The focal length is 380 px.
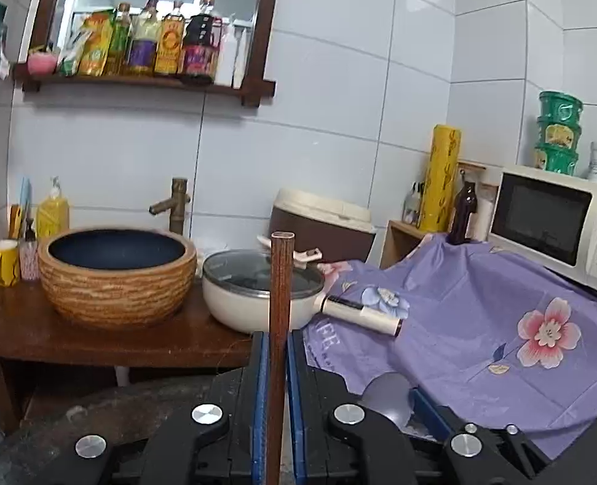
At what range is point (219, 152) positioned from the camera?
1.091 m

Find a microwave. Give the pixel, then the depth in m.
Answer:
(564, 224), 0.783 m

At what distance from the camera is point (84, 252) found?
2.866 ft

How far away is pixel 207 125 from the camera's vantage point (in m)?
1.055

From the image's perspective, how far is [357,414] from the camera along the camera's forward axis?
0.079 meters

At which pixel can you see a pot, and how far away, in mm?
(256, 292), 762 mm

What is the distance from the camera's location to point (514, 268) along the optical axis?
34.25 inches

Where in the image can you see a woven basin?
(117, 275)

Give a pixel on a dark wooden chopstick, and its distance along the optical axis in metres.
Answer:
(279,323), 0.118 metres

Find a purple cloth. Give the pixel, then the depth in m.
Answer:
(527, 347), 0.728 m

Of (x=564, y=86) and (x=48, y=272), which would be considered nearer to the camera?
(x=48, y=272)

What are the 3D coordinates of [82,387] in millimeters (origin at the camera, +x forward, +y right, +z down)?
(826, -568, 386)

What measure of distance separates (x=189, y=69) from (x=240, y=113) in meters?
0.234

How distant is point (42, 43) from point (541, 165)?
4.839 feet

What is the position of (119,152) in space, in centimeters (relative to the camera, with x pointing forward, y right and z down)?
(98.4, -51.6, -26.4)

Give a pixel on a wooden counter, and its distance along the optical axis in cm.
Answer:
(84, 335), 67.6 cm

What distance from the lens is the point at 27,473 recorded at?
325 millimetres

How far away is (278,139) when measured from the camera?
3.752ft

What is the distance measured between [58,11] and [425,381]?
1.387m

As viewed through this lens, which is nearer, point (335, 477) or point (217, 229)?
point (335, 477)

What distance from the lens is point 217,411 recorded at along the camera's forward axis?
0.259ft

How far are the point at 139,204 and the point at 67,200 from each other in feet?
0.743

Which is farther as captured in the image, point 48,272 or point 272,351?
point 48,272
